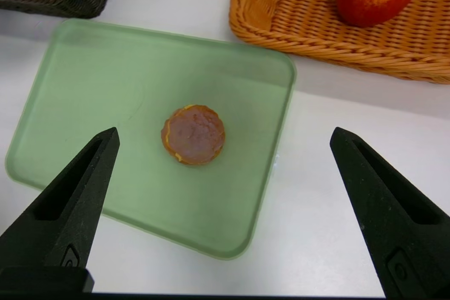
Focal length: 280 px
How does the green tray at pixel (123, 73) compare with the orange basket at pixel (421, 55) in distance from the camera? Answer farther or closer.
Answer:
farther
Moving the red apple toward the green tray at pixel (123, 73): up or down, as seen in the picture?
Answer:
down
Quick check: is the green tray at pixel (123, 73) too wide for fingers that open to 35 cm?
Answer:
No.
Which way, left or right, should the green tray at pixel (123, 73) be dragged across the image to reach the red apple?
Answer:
right
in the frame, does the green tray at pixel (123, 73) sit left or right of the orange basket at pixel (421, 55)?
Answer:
left
